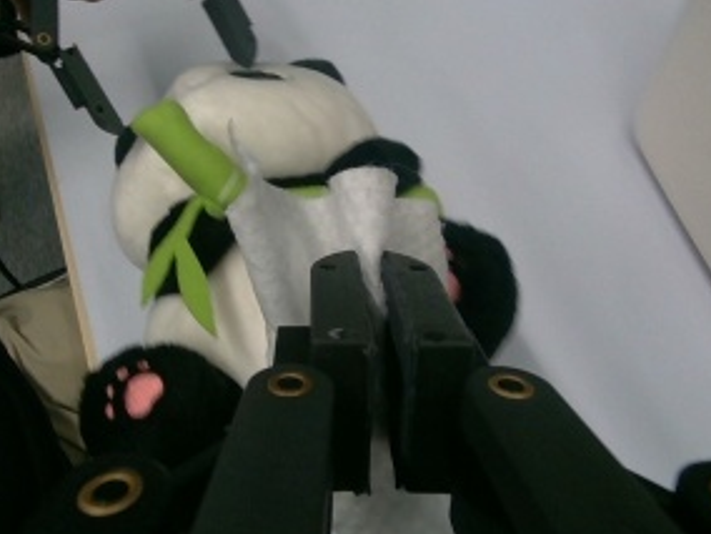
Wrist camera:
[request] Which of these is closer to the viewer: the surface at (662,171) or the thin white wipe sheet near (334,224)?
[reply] thin white wipe sheet near (334,224)
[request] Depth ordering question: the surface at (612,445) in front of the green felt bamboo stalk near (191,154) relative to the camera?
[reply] nope
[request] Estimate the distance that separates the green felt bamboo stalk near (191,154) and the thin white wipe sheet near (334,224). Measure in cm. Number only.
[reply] 9.2
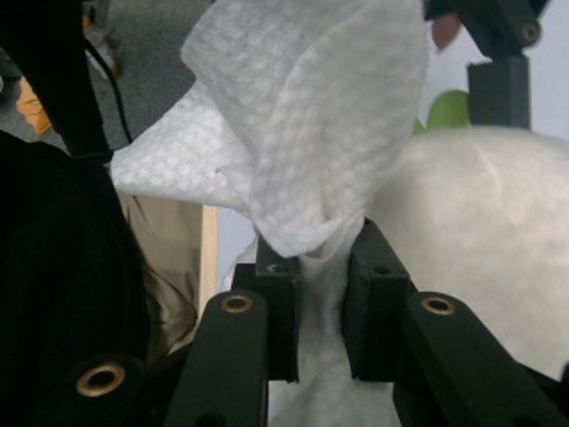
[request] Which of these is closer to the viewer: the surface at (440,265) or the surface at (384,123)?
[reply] surface at (384,123)
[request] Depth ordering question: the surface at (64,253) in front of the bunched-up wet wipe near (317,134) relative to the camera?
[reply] nope
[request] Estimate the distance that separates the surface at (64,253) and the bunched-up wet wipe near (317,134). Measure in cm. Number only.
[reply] 28.8
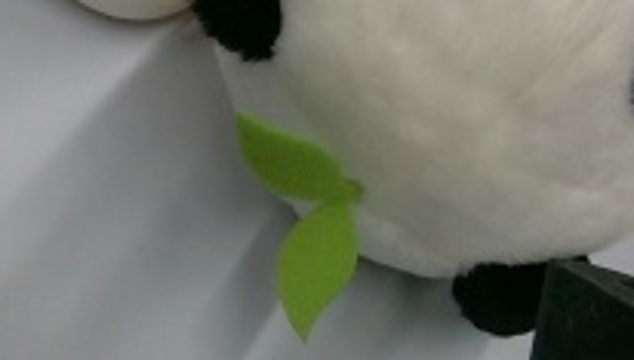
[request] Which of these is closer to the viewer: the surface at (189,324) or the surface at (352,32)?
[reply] surface at (352,32)
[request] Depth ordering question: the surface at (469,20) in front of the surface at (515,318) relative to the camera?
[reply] yep
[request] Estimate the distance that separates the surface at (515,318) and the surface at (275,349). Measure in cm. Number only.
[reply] 6.5
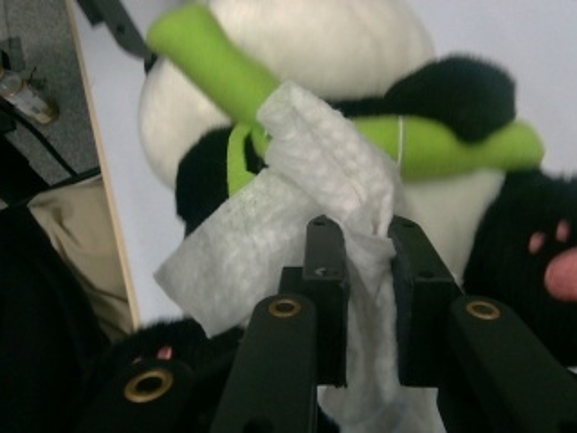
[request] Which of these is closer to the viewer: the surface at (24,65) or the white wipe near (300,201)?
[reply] white wipe near (300,201)
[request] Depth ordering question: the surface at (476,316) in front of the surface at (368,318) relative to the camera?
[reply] yep
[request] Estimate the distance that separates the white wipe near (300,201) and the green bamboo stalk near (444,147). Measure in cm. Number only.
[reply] 4.9
